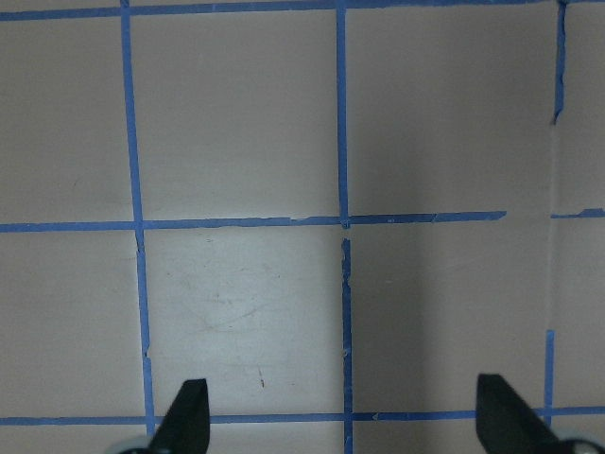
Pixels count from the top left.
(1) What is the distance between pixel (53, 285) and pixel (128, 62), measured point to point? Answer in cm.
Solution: 27.2 centimeters
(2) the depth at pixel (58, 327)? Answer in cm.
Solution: 52.0 centimeters
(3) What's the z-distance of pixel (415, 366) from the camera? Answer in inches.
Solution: 20.5 inches
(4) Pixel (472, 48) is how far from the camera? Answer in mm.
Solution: 485 millimeters
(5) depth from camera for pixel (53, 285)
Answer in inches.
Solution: 20.3 inches
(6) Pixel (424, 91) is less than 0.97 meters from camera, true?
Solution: Yes
